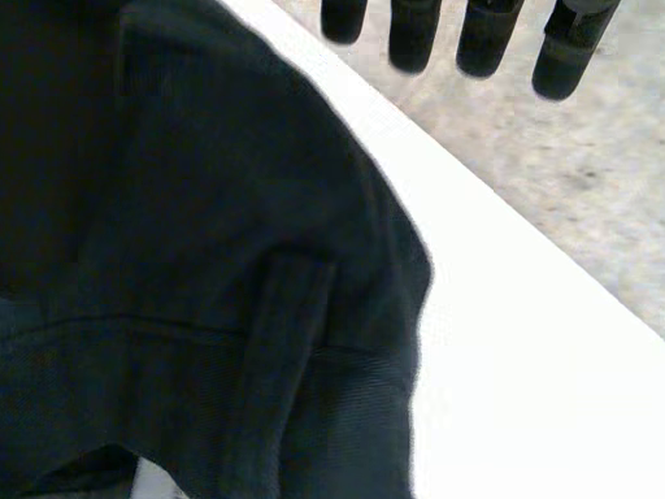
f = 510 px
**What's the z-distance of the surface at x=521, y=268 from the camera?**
45.0 centimeters

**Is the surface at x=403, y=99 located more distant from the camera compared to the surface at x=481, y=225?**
yes

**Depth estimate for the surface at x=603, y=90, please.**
49.8 centimeters

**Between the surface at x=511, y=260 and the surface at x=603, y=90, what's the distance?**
20.3 centimeters

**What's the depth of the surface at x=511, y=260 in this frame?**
45.0 centimeters

